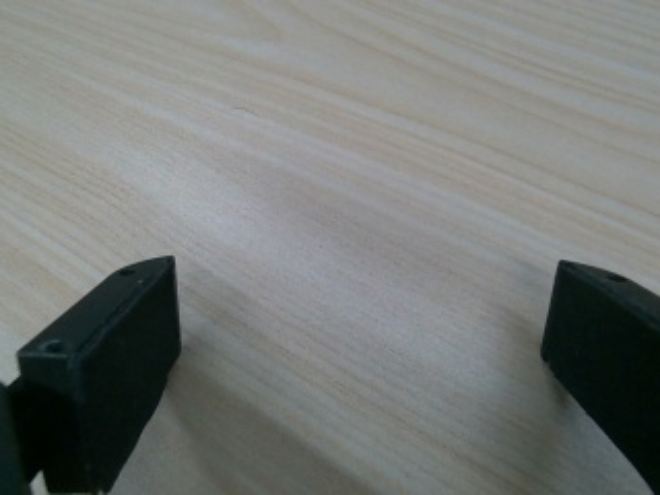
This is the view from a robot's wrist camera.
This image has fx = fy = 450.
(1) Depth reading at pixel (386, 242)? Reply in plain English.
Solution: Pixel (386, 242) sits 11.7 cm from the camera.
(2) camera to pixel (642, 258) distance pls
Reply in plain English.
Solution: As far as I can tell, pixel (642, 258) is 11.6 cm from the camera.
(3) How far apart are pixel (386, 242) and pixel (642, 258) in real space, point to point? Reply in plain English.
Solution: Going straight from pixel (386, 242) to pixel (642, 258) covers 6.5 cm.
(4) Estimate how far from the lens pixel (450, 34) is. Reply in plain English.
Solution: The range from the camera to pixel (450, 34) is 15.7 cm.
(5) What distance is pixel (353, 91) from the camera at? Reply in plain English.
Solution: The depth at pixel (353, 91) is 14.2 cm.
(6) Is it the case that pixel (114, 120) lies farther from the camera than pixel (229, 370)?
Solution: yes
